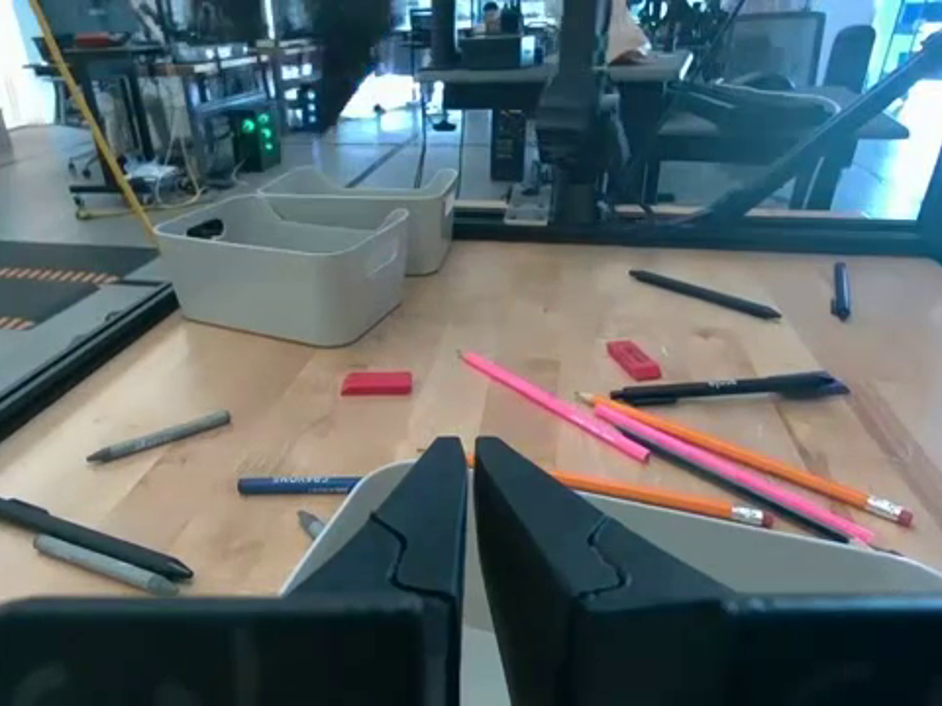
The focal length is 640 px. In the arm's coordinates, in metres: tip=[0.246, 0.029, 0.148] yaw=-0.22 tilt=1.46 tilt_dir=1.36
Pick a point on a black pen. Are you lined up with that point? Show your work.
Black pen: at (10, 510)
Spot straight below the gripper: below the image
Error right in the image ≈ -0.227 m
Error up in the image ≈ 0.173 m
Image right, in the arm's axes = (cos(yaw), sin(yaw)) = (cos(-0.22), sin(-0.22)) = (0.976, -0.218)
Image up, in the arm's axes = (-sin(yaw), cos(yaw)) = (0.218, 0.976)
Move = error right * image right + error up * image up = -0.227 * (0.976, -0.218) + 0.173 * (0.218, 0.976) = (-0.184, 0.218) m
Goal = tip + move = (0.246, 0.029) + (-0.184, 0.218) = (0.062, 0.247) m
Distance to move = sqrt((-0.184)^2 + 0.218^2) = 0.285 m
Lined up (within 0.02 m)? 0.285 >= 0.02, so no
